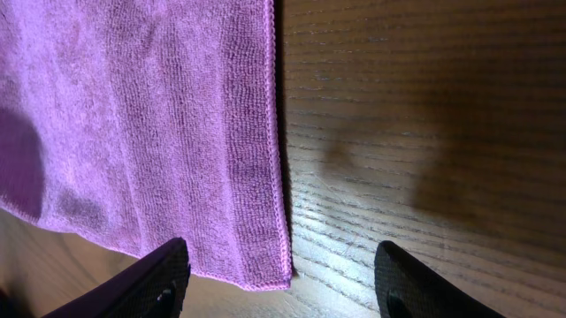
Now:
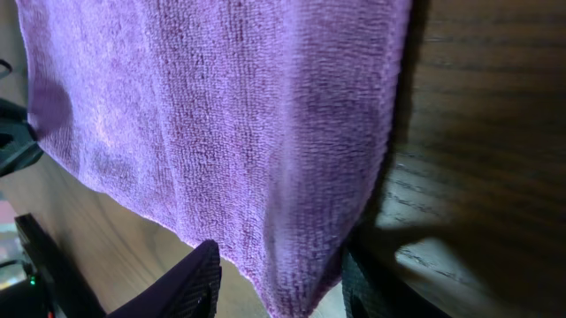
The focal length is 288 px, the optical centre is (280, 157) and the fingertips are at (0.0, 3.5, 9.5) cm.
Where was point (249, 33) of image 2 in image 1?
[188, 120]
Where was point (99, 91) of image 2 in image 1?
[70, 148]
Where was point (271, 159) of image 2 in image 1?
[211, 197]
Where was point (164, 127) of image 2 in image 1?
[130, 179]
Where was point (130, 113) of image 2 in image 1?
[100, 166]
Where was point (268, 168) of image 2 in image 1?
[210, 202]
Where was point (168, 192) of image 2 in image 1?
[133, 226]
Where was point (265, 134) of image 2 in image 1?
[204, 182]
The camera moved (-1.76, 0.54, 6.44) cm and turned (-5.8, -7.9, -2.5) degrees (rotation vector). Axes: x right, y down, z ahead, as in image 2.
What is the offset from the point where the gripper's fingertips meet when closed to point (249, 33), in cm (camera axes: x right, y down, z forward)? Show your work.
Match in image 1: (188, 120)
Lens distortion: small
With the camera's turn undone = (188, 120) rotated by (5.8, 7.9, 2.5) degrees = (231, 88)
Disparity in y = 88 - 33 = 55 px
Pixels from centre = 88 - 157 = -69 px
Depth = (focal length * move down - pixels from centre * move ahead) / disparity = (288 * 0.54 - (-69) * 6.44) / 55 = (155.52 - (-444.36)) / 55 = 599.88 / 55 = 10.9 cm
Right of the camera = (x - centre x) * depth / focal length = (249 - 280) * 10.9 / 288 = -1.2 cm
Down from the camera = (y - centre y) * depth / focal length = (33 - 157) * 10.9 / 288 = -4.7 cm
Offset = (right, down, depth) - fingertips = (-1.2, -4.7, 10.9) - (0.0, 3.5, 9.5) = (-1.2, -8.2, 1.4) cm
Between the fingers? no
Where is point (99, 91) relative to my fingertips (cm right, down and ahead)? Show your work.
Match in image 1: (70, 148)
Lens distortion: small
With the camera's turn undone = (70, 148) rotated by (5.8, 7.9, 2.5) degrees = (125, 113)
Disparity in x = 125 - 99 = 26 px
Pixels from centre = 125 - 280 = -155 px
Depth = (focal length * move right - pixels from centre * move ahead) / disparity = (288 * (-1.76) - (-155) * 6.44) / 26 = (-506.88 - (-998.2)) / 26 = 491.32 / 26 = 18.9 cm
Right of the camera = (x - centre x) * depth / focal length = (99 - 280) * 18.9 / 288 = -11.9 cm
Down from the camera = (y - centre y) * depth / focal length = (91 - 157) * 18.9 / 288 = -4.3 cm
Offset = (right, down, depth) - fingertips = (-11.9, -4.3, 18.9) - (0.0, 3.5, 9.5) = (-11.9, -7.8, 9.4) cm
Between the fingers? no
